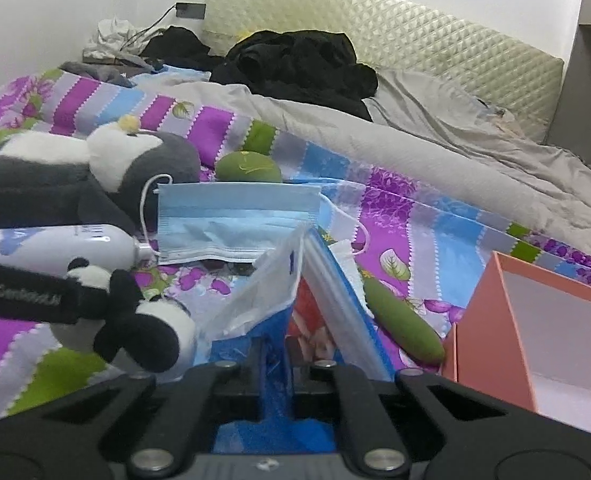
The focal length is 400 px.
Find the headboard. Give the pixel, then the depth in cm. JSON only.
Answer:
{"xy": [391, 39], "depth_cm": 168.2}

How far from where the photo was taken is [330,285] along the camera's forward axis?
0.150 metres

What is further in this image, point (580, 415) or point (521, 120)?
point (521, 120)

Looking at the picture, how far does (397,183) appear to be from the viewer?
0.623 m

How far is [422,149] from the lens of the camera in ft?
2.209

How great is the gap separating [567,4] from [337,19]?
1279 mm

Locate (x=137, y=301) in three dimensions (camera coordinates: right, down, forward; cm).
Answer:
(-9.7, 3.8, 22.7)

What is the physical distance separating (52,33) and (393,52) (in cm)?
154.4

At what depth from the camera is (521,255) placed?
565 millimetres

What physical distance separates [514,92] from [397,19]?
668 mm

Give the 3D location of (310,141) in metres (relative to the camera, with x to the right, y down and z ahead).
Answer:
(0.026, -0.167, 0.659)

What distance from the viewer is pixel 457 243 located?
1.870ft

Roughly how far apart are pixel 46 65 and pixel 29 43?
169 millimetres

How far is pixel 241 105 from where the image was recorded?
2.278 feet

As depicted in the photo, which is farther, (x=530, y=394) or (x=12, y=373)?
(x=12, y=373)

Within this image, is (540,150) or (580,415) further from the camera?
(540,150)

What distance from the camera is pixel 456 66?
165.1cm

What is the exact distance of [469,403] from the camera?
0.075 m
